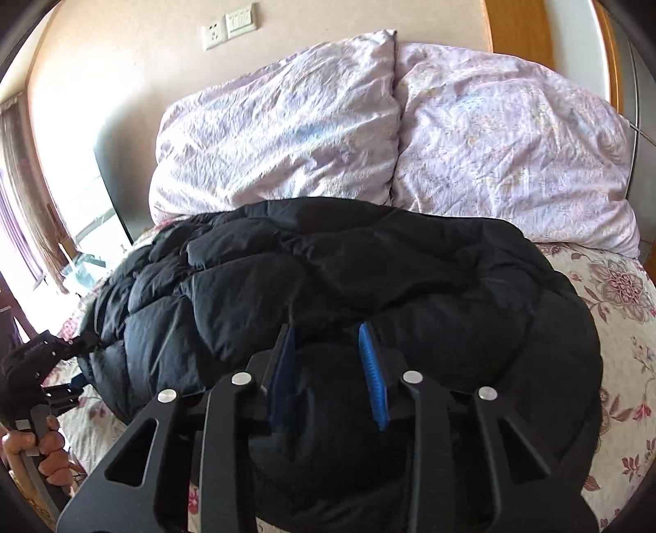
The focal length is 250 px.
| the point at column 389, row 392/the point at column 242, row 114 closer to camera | The point at column 389, row 392 |
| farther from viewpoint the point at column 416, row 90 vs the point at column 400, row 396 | The point at column 416, row 90 |
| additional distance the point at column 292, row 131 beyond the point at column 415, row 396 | 0.30 m |
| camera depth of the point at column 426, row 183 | 0.35 m |
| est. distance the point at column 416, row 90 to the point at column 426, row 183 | 0.16 m |
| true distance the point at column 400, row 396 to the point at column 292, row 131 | 0.41 m |
